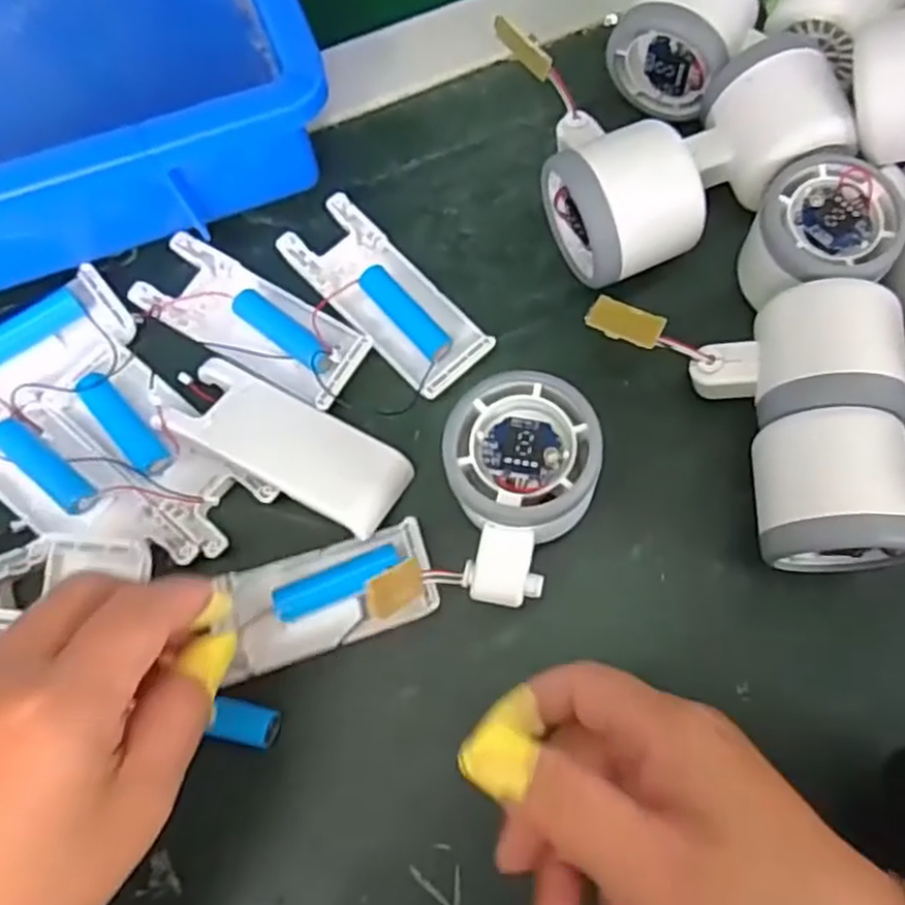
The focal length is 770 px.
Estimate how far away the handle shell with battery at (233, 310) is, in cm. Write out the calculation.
Edges: (134, 284), (334, 401)
Actual size ≈ 10.3 cm
Size in pixels = √((334 − 134)² + (401 − 284)²) = 232 px
Depth = focal length × actual size / size in pixels = 770 × 10.3 / 232 = 34.2 cm
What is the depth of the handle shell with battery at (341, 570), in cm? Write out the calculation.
Edges: (237, 627), (429, 568)
Actual size ≈ 8.1 cm
Size in pixels = √((429 − 237)² + (627 − 568)²) = 201 px
Depth = focal length × actual size / size in pixels = 770 × 8.1 / 201 = 31.0 cm
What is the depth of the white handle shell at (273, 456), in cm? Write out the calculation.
Edges: (198, 370), (409, 485)
Actual size ≈ 10.0 cm
Size in pixels = √((409 − 198)² + (485 − 370)²) = 240 px
Depth = focal length × actual size / size in pixels = 770 × 10.0 / 240 = 32.1 cm
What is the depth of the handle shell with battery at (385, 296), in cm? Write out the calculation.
Edges: (286, 233), (444, 391)
Actual size ≈ 10.2 cm
Size in pixels = √((444 − 286)² + (391 − 233)²) = 223 px
Depth = focal length × actual size / size in pixels = 770 × 10.2 / 223 = 35.2 cm
